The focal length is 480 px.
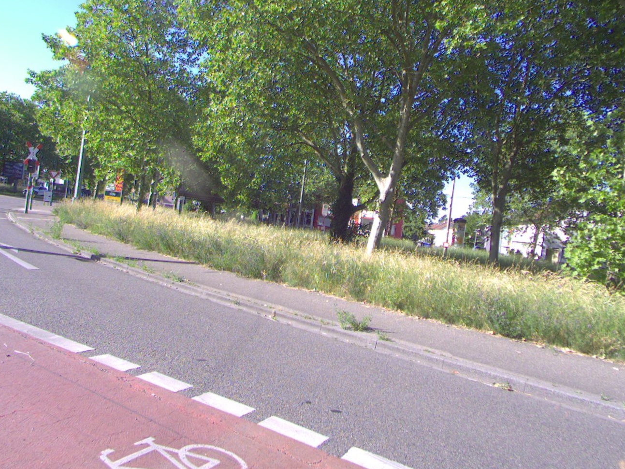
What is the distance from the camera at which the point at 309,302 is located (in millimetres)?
9351

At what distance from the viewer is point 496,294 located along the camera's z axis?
8.84 m

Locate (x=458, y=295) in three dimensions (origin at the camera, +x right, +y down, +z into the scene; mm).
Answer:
(2861, 1143, 9504)

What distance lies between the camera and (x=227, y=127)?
1697cm

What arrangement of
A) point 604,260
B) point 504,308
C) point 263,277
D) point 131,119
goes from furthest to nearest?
point 131,119 > point 604,260 > point 263,277 > point 504,308

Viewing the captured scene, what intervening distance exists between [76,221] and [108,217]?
2136 mm

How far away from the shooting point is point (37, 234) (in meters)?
17.0

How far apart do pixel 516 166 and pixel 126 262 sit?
97.6 feet

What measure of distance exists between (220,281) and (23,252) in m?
5.56

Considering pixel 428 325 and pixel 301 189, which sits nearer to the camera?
pixel 428 325

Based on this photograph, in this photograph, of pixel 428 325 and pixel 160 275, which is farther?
pixel 160 275

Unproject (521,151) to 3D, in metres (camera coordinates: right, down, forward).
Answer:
(13.53, -5.21, 31.46)

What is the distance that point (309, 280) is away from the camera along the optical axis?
11.1m

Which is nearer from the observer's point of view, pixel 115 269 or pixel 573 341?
pixel 573 341

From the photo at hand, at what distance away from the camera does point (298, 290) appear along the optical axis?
10.7 m

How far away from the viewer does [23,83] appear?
892 inches

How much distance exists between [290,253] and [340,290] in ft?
6.60

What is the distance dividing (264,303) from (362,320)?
1.80 metres

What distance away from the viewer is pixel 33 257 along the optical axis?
1140 centimetres

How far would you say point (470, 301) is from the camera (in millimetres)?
8972

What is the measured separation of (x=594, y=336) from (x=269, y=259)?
23.8ft

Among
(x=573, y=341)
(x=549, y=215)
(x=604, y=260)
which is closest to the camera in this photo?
(x=573, y=341)

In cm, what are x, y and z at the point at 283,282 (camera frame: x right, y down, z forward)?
(-71, 109, 1125)
